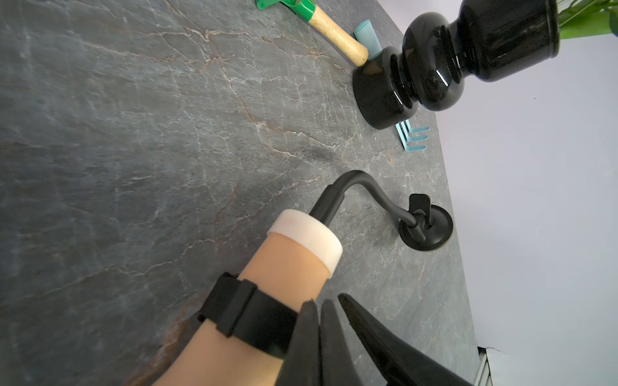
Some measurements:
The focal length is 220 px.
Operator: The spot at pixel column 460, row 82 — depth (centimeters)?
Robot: About 24.1cm from the camera.
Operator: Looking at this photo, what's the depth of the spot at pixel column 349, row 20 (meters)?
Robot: It's 0.318m away.
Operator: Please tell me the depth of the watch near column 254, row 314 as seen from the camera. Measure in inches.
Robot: Somewhere near 3.6in.
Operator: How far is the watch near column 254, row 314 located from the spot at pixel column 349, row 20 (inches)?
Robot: Roughly 14.6in in a straight line.
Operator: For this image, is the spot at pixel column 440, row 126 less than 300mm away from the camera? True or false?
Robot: False
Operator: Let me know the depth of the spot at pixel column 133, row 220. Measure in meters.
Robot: I'd estimate 0.110m.
